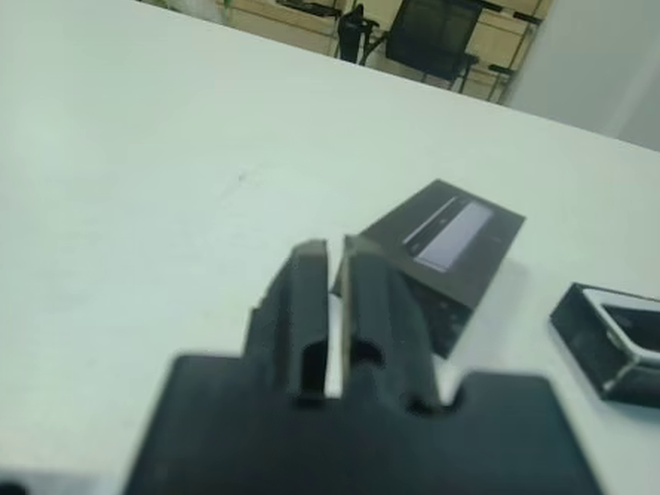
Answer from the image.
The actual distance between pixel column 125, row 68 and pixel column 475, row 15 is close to 2182 millimeters.
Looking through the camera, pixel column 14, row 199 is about 189 millimeters away.
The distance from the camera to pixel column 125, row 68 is 365 millimeters.
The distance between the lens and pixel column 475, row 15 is 2140 millimeters.
